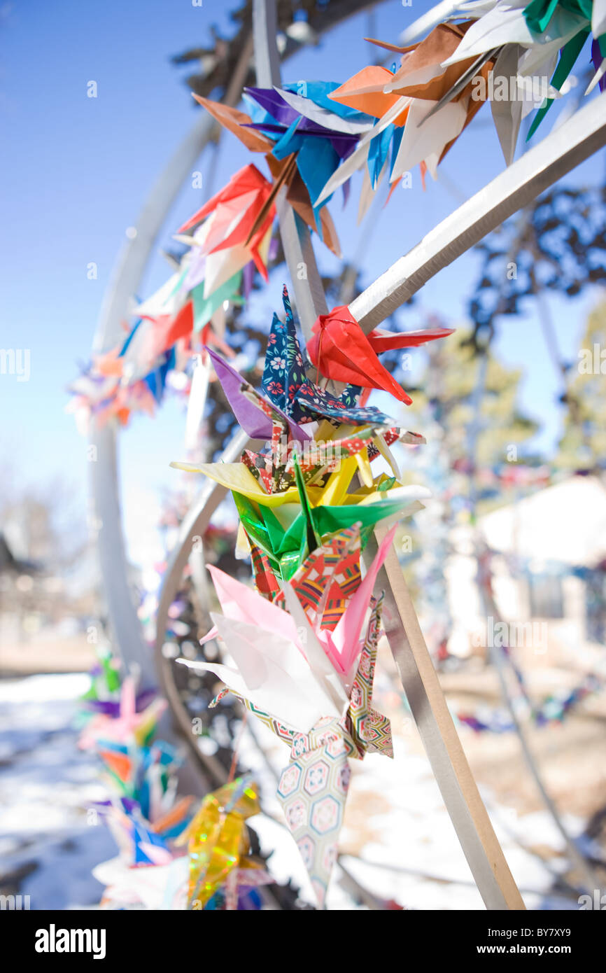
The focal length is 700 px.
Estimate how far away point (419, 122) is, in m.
0.30
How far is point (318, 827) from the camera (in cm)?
24.0
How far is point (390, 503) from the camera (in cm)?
25.8
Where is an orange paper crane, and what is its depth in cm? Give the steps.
Position in the image: (418, 79)
Edges: (332, 99), (493, 59)
Apparent span = sqrt((493 - 332)^2 + (99 - 59)^2) = 166 px
True span: about 7.0 cm
Depth = focal length * true span / apparent span = 700 * 7.0 / 166 = 29.5 cm
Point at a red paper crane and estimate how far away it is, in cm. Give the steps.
Position in the image: (362, 351)
Edges: (307, 344), (451, 333)
Apparent span = sqrt((451 - 307)^2 + (344 - 333)^2) = 144 px
True span: about 6.3 cm
Depth = focal length * true span / apparent span = 700 * 6.3 / 144 = 30.6 cm
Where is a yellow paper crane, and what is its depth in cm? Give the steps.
Position in the image: (223, 845)
Edges: (203, 908), (236, 778)
Apparent span = sqrt((236 - 203)^2 + (908 - 778)^2) = 134 px
True span: about 9.4 cm
Depth = focal length * true span / apparent span = 700 * 9.4 / 134 = 49.1 cm
